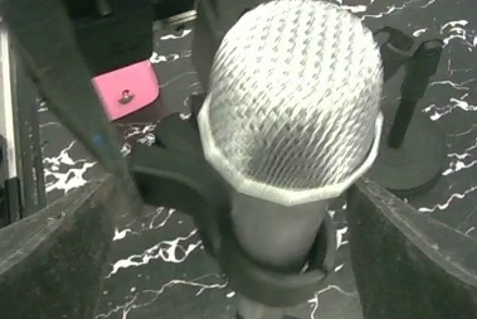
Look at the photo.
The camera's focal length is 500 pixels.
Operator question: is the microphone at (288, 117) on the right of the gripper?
Yes.
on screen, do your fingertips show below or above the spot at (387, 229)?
Above.
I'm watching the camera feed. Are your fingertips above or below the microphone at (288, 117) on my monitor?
Below.
